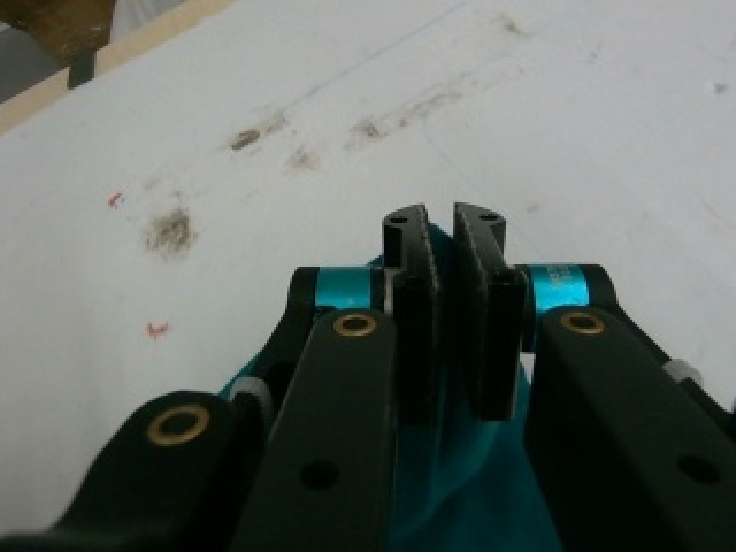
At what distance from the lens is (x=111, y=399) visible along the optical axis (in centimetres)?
21.7

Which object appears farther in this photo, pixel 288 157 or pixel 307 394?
pixel 288 157

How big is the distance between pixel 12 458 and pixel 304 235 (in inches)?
6.00

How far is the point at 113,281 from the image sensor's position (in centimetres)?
25.2

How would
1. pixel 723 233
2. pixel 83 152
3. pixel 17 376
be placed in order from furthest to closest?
pixel 83 152 > pixel 17 376 > pixel 723 233

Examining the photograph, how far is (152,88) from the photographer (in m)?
0.33

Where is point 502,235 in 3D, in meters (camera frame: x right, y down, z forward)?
(0.032, -0.009, 0.116)

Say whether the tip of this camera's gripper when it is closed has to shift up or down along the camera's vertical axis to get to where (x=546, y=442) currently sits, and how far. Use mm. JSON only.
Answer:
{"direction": "down", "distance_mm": 19}

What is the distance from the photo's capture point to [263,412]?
73mm

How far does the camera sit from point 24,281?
0.891ft

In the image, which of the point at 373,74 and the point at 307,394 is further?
the point at 373,74

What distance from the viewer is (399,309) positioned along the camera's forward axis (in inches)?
3.52

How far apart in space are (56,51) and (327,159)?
1.75 m

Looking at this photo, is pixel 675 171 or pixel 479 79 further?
pixel 479 79

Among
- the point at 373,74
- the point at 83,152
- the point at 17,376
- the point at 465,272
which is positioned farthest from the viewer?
the point at 83,152

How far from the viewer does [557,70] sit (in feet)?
0.79

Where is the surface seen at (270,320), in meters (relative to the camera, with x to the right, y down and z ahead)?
(-0.041, 0.019, 0.213)

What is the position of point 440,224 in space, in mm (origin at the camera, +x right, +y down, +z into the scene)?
(31, -22, 214)

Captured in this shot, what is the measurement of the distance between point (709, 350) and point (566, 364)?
0.13 m

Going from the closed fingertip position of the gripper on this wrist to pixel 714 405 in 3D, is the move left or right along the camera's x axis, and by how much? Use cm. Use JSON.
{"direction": "right", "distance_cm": 3.1}

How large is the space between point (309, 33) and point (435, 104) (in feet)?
0.38

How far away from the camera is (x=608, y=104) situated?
8.70 inches

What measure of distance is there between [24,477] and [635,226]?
263 mm

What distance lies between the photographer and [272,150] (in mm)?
269

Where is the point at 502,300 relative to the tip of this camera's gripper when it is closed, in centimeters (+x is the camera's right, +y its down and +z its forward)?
(0.8, -0.2, -2.5)

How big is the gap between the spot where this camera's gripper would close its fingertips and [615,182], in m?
0.13

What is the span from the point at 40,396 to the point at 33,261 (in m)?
0.09
